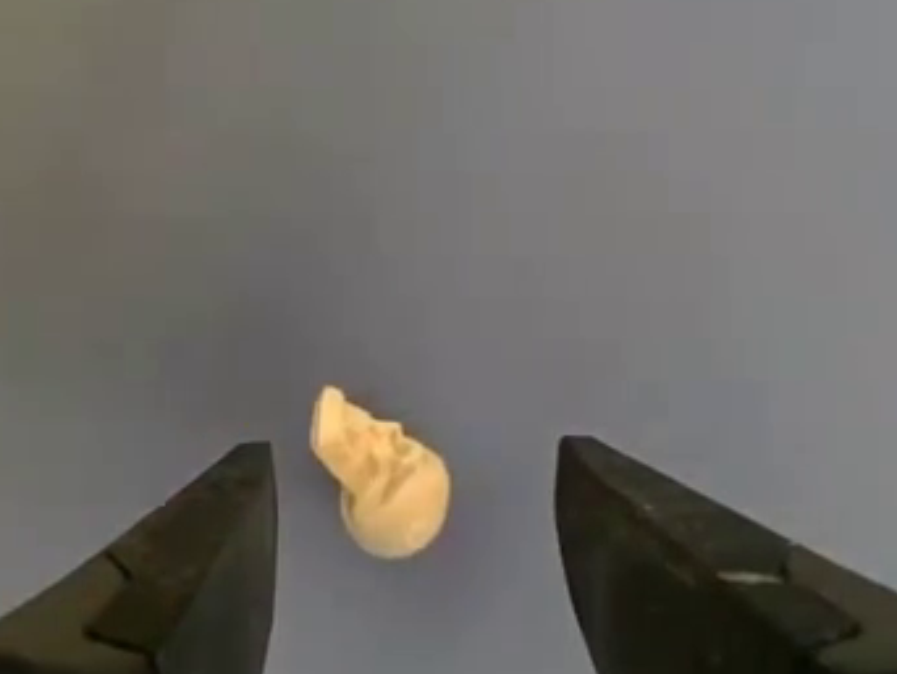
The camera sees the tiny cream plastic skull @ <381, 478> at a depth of 117 millimetres.
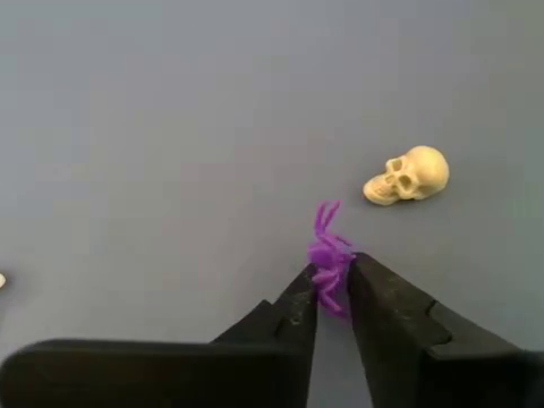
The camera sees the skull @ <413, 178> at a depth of 92 millimetres.
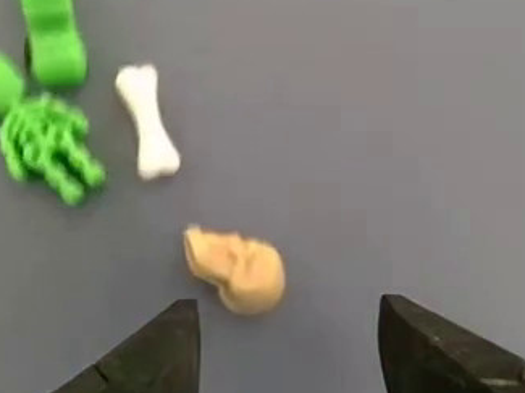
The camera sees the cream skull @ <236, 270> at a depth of 114 millimetres.
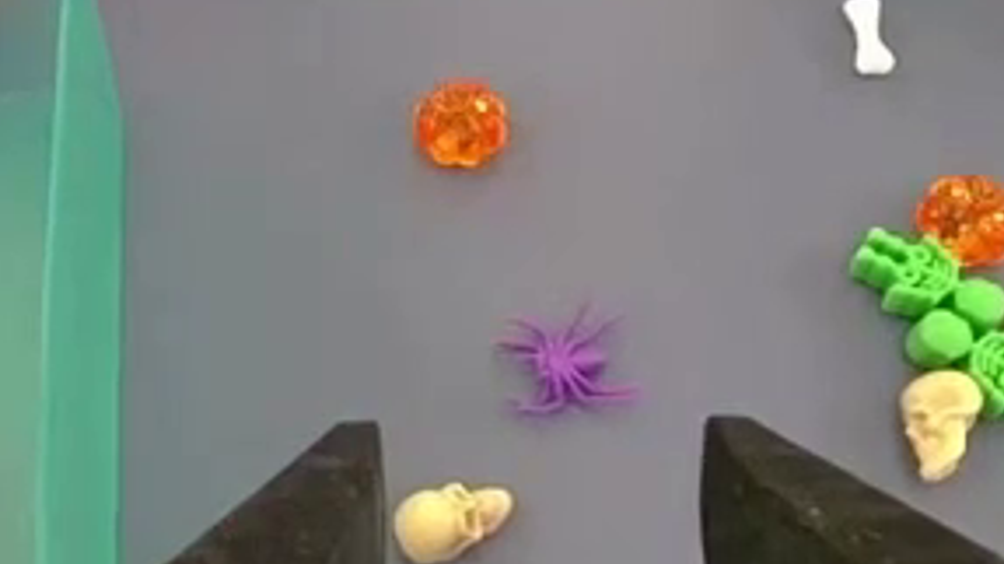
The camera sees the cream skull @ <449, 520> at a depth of 234 millimetres.
